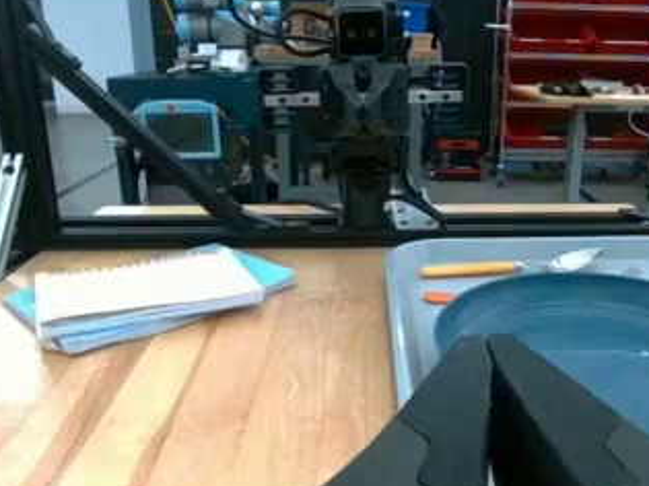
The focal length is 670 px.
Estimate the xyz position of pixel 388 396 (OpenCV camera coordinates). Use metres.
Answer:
(0.043, 0.102, 0.442)

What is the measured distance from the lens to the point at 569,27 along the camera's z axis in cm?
378.7

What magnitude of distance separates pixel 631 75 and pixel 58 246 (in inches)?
146.15

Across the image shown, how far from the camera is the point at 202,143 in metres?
2.523

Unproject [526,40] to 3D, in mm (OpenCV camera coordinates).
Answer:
(1163, -1168, 3745)

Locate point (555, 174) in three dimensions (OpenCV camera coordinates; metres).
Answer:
(1.444, -0.432, 4.049)

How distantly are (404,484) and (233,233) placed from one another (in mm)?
696

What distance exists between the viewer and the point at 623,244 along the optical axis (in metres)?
0.662

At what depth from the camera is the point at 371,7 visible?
22.21 inches

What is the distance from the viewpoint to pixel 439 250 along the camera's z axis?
669 millimetres

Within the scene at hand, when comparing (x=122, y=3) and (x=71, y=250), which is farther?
(x=122, y=3)

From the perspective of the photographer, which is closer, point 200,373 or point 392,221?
point 200,373

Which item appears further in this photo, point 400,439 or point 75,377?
point 75,377

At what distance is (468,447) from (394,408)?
1.222ft

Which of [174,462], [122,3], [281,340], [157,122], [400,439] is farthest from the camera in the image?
[122,3]

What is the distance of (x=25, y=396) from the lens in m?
0.463

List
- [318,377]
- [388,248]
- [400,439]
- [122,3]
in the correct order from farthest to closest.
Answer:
[122,3], [388,248], [318,377], [400,439]

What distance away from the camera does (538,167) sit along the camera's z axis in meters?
4.083

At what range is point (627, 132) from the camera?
13.306ft

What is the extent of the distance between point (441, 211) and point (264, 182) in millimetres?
2141

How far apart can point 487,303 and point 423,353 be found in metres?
0.068

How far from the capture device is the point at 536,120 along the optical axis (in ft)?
12.789

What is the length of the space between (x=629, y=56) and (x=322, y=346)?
12.261 feet
